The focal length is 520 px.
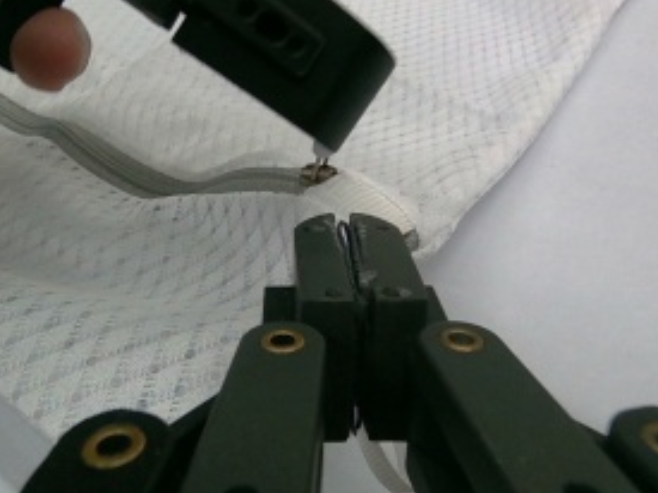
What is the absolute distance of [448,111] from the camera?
8.40 inches

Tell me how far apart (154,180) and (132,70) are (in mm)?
77

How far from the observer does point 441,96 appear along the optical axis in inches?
8.60

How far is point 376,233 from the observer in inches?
3.85

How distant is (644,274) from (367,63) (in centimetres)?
12.1

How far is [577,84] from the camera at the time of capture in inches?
8.88

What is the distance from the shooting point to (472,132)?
8.06 inches

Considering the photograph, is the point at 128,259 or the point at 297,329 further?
the point at 128,259

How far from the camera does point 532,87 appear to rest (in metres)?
0.22

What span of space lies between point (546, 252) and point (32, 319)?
0.490ft

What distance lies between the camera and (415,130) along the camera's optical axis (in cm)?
20.7

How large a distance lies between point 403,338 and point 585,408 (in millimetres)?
86

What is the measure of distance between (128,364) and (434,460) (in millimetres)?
69

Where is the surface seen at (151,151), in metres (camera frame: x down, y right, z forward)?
(-0.036, -0.067, 0.195)

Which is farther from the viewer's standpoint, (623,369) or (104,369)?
(623,369)

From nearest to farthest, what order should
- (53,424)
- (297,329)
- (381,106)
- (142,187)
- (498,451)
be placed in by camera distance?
(498,451) < (297,329) < (53,424) < (142,187) < (381,106)

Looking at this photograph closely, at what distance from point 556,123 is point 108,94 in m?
0.18

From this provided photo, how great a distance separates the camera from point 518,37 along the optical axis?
0.814ft

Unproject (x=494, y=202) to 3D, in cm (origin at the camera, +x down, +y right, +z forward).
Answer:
(-1.6, 5.8, 18.4)

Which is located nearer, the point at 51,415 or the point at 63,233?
the point at 51,415

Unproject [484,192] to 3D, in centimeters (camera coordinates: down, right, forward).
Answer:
(-1.9, 5.4, 18.4)

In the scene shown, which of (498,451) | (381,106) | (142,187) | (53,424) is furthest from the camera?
(381,106)

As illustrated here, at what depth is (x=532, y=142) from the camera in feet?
0.67
